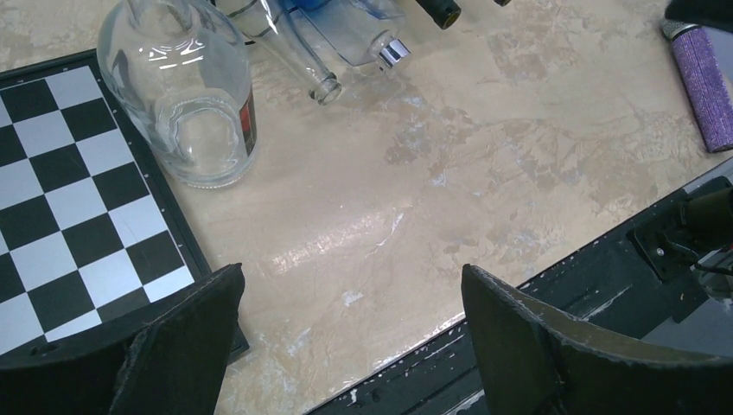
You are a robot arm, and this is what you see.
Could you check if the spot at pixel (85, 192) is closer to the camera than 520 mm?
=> Yes
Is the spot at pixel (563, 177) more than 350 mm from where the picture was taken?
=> Yes
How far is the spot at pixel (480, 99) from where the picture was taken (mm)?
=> 463 mm
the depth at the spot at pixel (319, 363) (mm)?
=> 333 mm
